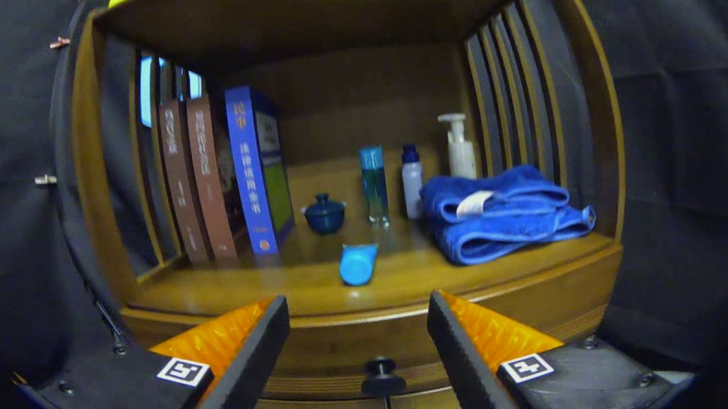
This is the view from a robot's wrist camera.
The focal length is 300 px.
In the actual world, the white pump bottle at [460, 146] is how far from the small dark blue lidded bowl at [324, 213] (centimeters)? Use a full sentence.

The real-world distance between the white pump bottle at [460, 146] and the small dark blue lidded bowl at [324, 213] is approximately 24.8 cm.

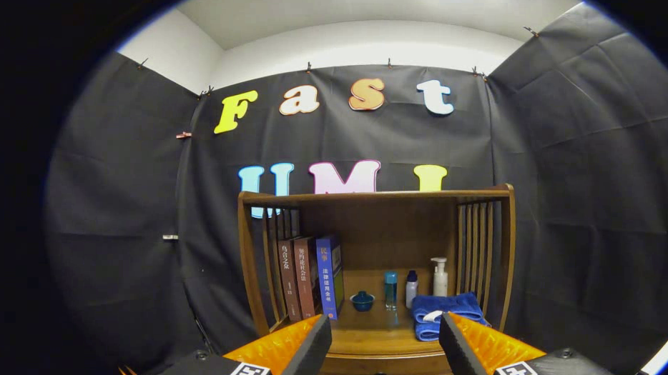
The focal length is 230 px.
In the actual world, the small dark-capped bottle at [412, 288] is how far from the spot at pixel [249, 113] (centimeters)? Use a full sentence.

The real-world distance between the small dark-capped bottle at [412, 288] and the spot at pixel [249, 113] is approximately 139.7 cm.

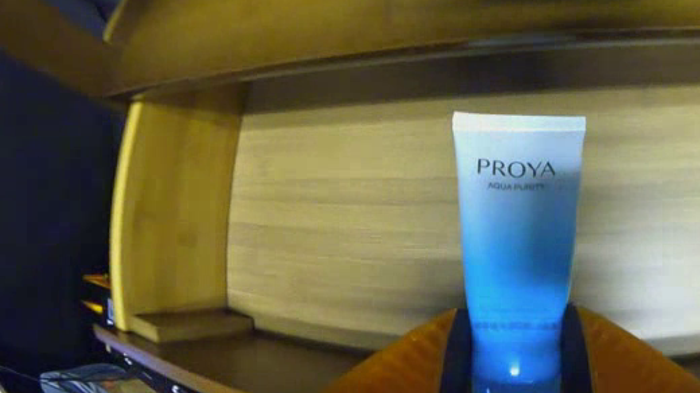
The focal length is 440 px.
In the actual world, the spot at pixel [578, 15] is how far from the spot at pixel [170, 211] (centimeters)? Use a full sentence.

The real-world distance between the spot at pixel [578, 15] and the spot at pixel [170, 211] is approximately 27.2 cm.

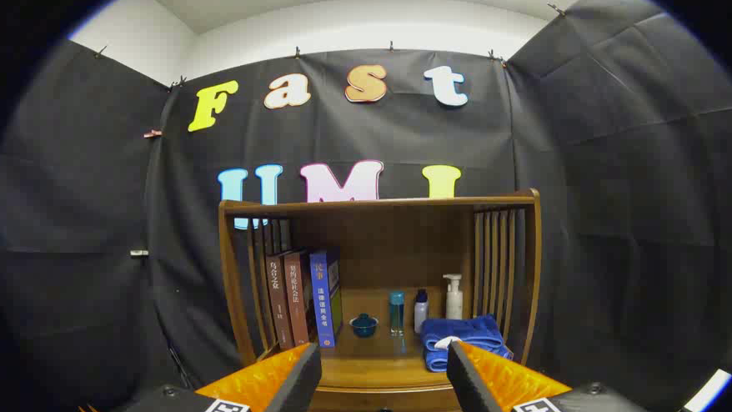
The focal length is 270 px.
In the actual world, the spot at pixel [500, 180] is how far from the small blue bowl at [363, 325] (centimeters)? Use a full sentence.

The real-world distance between the spot at pixel [500, 180] and the small blue bowl at [363, 325] is approximately 97.5 cm.

